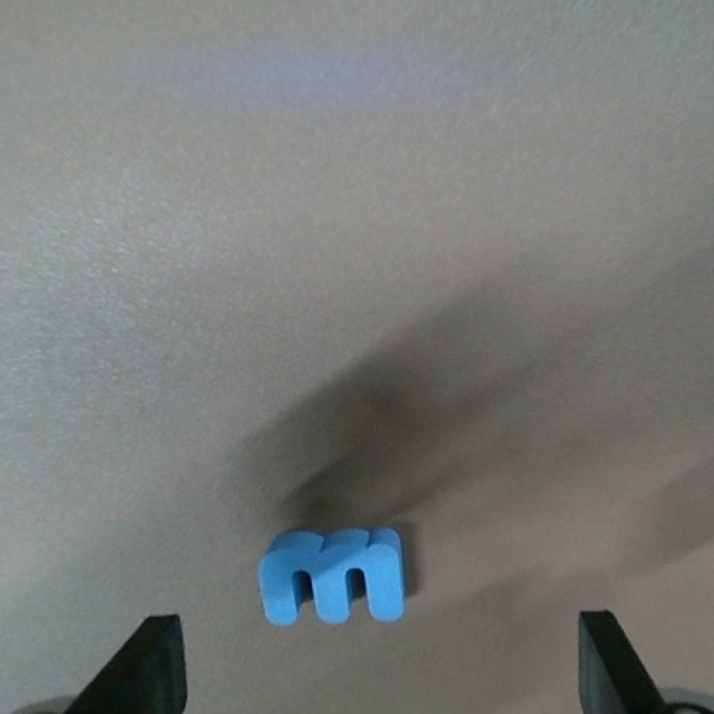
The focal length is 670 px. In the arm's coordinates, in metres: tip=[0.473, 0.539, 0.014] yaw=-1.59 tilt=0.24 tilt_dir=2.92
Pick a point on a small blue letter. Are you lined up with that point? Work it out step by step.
Small blue letter: pixel (328, 558)
Spot straight below the gripper: (385, 605)
Error right in the picture: about -0.014 m
Error up in the picture: about 0.014 m
Picture right, in the arm's axes = (cos(yaw), sin(yaw)) = (cos(-1.59), sin(-1.59)) = (-0.019, -1.000)
Picture up, in the arm's axes = (-sin(yaw), cos(yaw)) = (1.000, -0.019)
Move = error right * picture right + error up * picture up = -0.014 * (-0.019, -1.000) + 0.014 * (1.000, -0.019) = (0.014, 0.014) m
New position = tip + move = (0.473, 0.539) + (0.014, 0.014) = (0.487, 0.553) m
Distance to move = sqrt(0.014^2 + 0.014^2) = 0.01980 m
Lined up (within 0.02 m)? 0.01980 < 0.02, so yes
